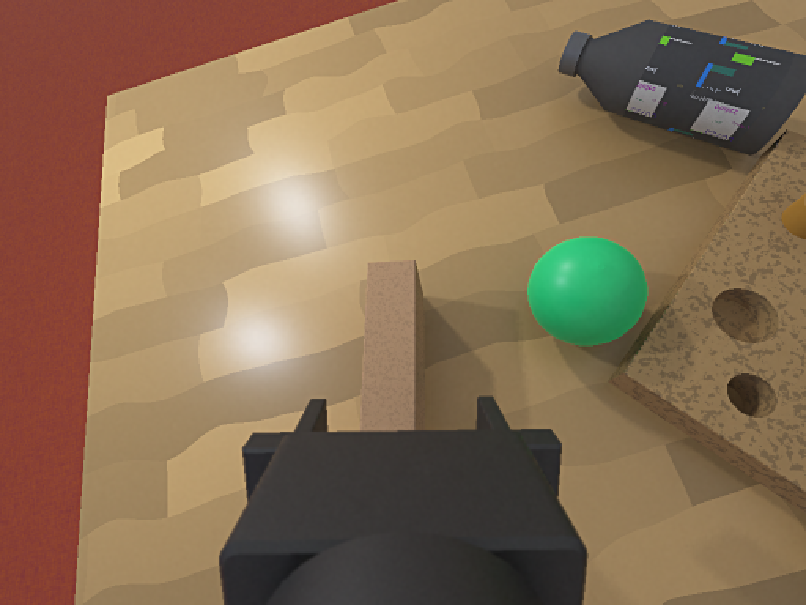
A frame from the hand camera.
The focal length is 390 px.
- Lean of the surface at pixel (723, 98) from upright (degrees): 33
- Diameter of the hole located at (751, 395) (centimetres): 2.4
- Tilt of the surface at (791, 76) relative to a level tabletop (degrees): 17
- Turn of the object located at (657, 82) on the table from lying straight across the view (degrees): 33
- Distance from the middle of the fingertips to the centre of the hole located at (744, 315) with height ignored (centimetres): 20.3
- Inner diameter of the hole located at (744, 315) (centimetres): 3.4
